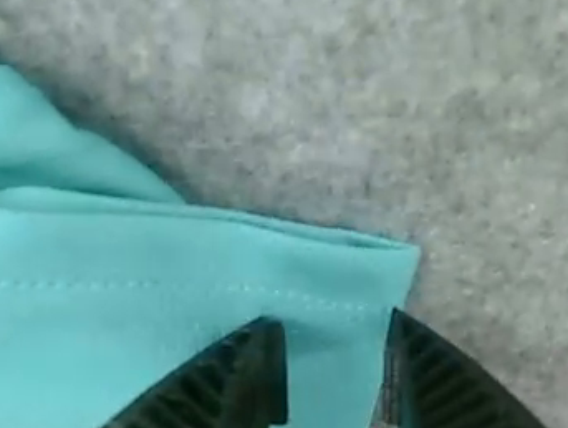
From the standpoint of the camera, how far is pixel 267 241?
12.0cm

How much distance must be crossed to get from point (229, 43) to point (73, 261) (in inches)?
1.59

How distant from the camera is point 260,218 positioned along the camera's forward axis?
0.121 meters

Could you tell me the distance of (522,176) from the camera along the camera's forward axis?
0.114 metres

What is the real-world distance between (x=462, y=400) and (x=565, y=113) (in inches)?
1.74

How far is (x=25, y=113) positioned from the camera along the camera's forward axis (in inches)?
4.19

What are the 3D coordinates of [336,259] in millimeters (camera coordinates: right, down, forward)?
(9, 7, 120)

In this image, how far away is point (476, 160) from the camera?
4.46 inches

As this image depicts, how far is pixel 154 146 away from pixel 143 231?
0.013 meters

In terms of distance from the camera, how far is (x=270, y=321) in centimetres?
12.3

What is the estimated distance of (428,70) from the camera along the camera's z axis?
108 mm

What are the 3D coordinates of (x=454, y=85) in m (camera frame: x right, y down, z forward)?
(0.025, -0.019, 0.109)

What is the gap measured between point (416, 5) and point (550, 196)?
1.42 inches

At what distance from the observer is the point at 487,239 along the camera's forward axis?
0.390 feet

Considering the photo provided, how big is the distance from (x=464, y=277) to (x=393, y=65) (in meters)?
0.037

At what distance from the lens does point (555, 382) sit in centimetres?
13.0

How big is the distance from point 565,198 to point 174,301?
0.210 ft

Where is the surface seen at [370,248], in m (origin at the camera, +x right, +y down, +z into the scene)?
(0.014, 0.005, 0.120)
